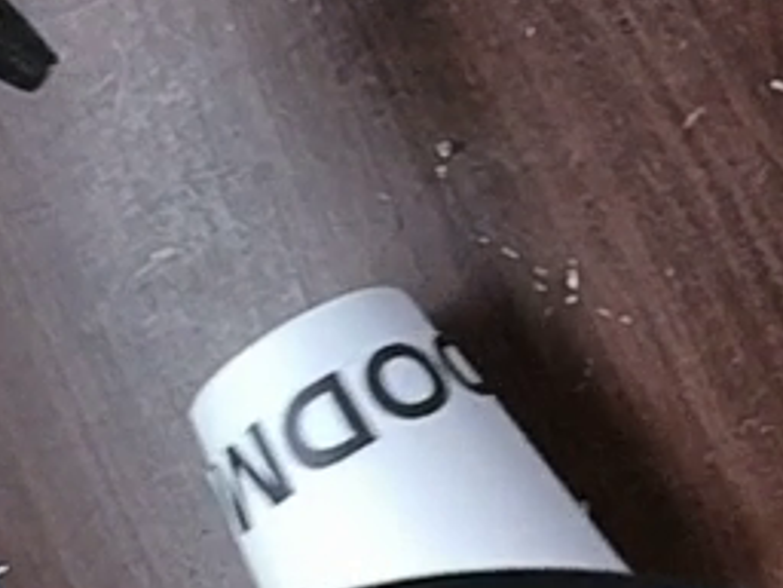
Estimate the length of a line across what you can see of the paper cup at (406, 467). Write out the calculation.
Actual size ≈ 6.6 cm
Opposite edges: (239, 546), (510, 419)
Size in pixels = √((510 - 239)² + (546 - 419)²) = 299 px
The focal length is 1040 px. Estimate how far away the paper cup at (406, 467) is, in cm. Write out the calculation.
Distance = focal length · actual size / size in pixels = 1040 · 6.6 / 299 = 23.0 cm
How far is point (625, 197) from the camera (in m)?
0.266
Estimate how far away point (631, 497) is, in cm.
27.1
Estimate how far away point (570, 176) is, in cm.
26.8
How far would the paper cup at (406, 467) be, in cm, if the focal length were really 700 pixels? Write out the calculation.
Distance = focal length · actual size / size in pixels = 700 · 6.6 / 299 = 15.5 cm
